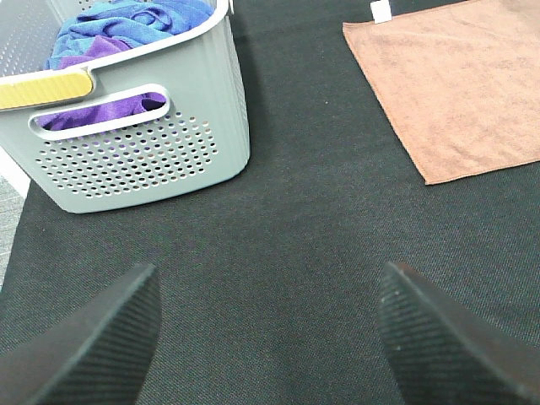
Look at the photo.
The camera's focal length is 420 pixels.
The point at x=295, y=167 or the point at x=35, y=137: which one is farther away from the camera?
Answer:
That would be the point at x=295, y=167.
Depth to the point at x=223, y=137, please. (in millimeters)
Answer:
It's roughly 422 millimetres from the lens.
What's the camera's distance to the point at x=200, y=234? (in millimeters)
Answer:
Around 435 millimetres.
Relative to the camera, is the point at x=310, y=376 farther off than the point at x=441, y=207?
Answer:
no
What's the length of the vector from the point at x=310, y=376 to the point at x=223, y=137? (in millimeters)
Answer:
Best guess: 233 millimetres.
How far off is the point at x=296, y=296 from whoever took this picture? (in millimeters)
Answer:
The depth is 376 millimetres.
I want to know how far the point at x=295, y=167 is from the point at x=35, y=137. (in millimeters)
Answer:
Best guess: 259 millimetres.
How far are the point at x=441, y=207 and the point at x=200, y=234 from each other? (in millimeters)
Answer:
Roughly 246 millimetres in a straight line.
